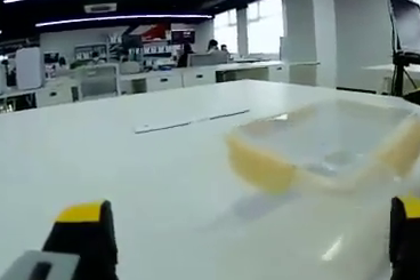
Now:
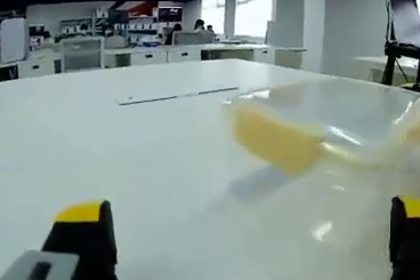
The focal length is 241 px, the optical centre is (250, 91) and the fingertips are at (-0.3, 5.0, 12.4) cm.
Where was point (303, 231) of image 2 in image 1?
[300, 247]
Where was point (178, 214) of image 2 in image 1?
[184, 231]
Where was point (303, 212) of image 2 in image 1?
[301, 229]
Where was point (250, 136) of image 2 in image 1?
[244, 164]
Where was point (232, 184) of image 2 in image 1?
[233, 204]
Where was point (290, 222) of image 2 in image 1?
[289, 239]
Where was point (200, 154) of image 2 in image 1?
[208, 178]
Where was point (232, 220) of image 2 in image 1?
[232, 238]
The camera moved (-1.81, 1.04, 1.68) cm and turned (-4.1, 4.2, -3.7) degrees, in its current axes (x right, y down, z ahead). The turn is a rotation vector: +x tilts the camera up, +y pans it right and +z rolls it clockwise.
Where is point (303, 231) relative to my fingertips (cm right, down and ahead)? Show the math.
Same point in image 1: (300, 247)
Lens distortion: large, but it mostly cancels out here
Without the rotation = (300, 247) rotated by (4.1, -4.2, 3.7) degrees = (271, 224)
Disparity in x = 271 − 303 = -32 px
Pixels from centre = 271 − 250 = 21 px
Depth = (focal length × move right − pixels from centre × move ahead) / disparity = (241 × (-1.81) − 21 × 1.68) / (-32) = (-436.21 − 35.28) / (-32) = -471.49 / (-32) = 14.7 cm
Right of the camera ≈ 3.7 cm
Down from the camera ≈ 9.9 cm
From the fingertips = (right, down, depth) − fingertips = (3.7, 9.9, 14.7) − (-0.3, 5.0, 12.4) = (4.0, 4.9, 2.3) cm
Between the fingers? no
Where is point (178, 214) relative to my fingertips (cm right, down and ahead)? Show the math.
Same point in image 1: (184, 231)
Lens distortion: too large to triangulate
Estimated depth ≈ 16.0 cm
Right of the camera ≈ -5.4 cm
Down from the camera ≈ 9.3 cm
From the fingertips = (right, down, depth) − fingertips = (-5.4, 9.3, 16.0) − (-0.3, 5.0, 12.4) = (-5.1, 4.3, 3.6) cm
Between the fingers? no
